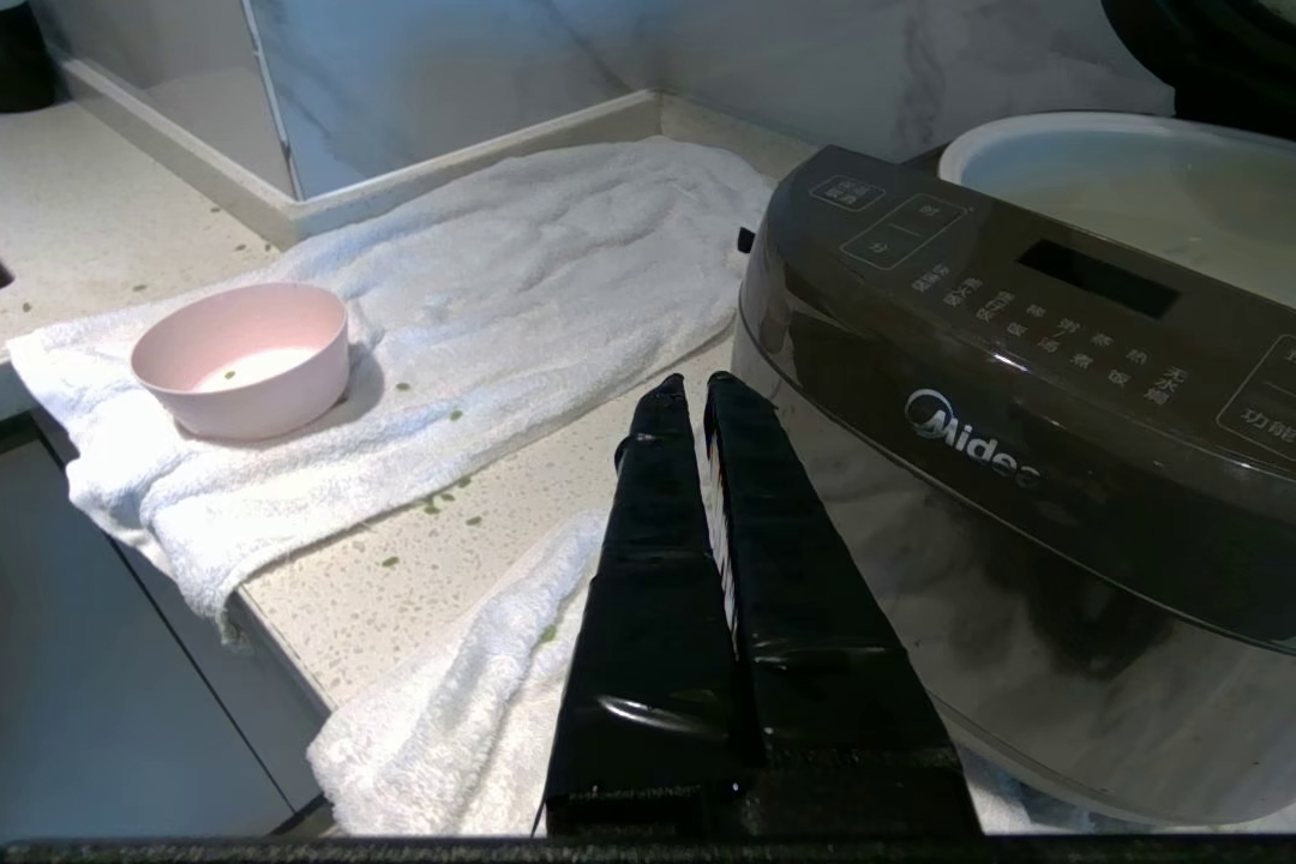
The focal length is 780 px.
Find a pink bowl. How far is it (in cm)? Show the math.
Position in the image: (215, 346)
Edge pixels: (134, 372), (347, 354)
Size in the image = √((347 − 134)² + (372 − 354)²) = 214 px
Real size ≈ 12.0 cm
Distance from the camera = focal length × real size / size in the image = 780 × 12.0 / 214 = 43.7 cm
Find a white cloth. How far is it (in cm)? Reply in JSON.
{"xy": [429, 754], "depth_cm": 30.0}
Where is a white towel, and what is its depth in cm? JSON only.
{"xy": [545, 277], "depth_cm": 58.9}
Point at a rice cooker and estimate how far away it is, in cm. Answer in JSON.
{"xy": [1073, 337], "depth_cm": 19.7}
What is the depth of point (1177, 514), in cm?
17.3
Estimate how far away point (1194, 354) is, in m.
0.189
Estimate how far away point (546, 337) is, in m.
0.528
